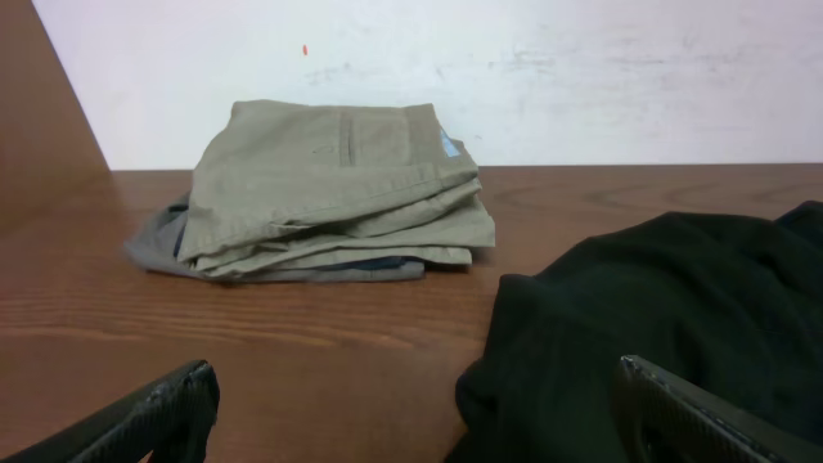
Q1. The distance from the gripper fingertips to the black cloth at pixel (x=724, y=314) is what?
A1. 277 millimeters

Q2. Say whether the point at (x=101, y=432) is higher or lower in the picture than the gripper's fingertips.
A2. lower

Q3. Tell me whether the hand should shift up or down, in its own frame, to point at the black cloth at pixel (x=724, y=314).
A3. down

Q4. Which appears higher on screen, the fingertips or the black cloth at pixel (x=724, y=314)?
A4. the black cloth at pixel (x=724, y=314)

